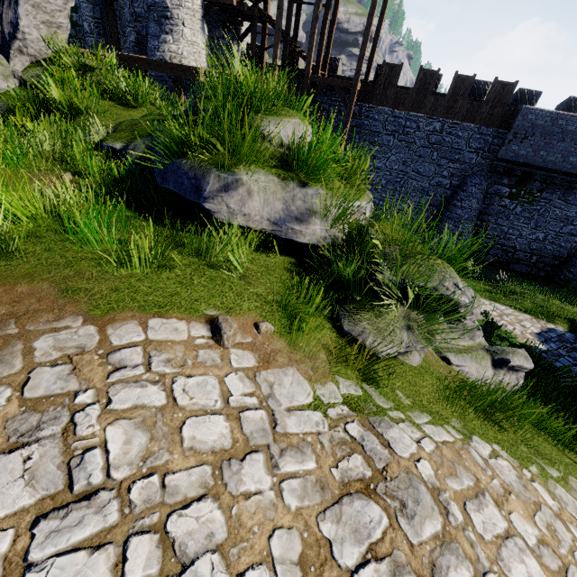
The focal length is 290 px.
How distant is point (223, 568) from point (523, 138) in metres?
21.9

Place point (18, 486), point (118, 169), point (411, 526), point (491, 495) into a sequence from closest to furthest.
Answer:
point (18, 486)
point (411, 526)
point (491, 495)
point (118, 169)

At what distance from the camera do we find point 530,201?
57.9ft

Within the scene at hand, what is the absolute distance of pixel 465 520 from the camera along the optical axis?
2080mm

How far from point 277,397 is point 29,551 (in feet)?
5.31

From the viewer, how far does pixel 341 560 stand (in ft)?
5.60

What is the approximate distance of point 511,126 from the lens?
630 inches

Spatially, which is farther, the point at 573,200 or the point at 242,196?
the point at 573,200

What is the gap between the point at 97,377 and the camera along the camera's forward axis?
6.72ft

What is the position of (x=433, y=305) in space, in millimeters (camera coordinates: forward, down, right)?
(3592, 208, 1802)

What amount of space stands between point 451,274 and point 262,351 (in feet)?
8.36

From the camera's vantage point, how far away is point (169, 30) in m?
16.2

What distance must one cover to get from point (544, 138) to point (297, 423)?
2124 centimetres

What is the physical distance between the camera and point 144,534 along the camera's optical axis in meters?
1.44

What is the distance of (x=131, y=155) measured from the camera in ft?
16.3

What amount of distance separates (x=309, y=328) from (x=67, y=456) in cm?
239

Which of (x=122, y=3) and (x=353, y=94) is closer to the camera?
(x=353, y=94)

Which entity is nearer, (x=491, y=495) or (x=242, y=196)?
(x=491, y=495)

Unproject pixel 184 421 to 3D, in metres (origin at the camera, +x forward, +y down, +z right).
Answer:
(1.99, 0.92, -0.72)

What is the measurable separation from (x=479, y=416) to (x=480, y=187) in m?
18.6

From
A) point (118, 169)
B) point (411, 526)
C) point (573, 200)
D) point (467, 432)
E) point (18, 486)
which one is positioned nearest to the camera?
point (18, 486)

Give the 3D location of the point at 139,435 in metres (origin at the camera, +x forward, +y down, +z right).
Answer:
(1.80, 0.92, -0.93)

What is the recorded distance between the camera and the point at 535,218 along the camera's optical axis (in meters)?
18.0
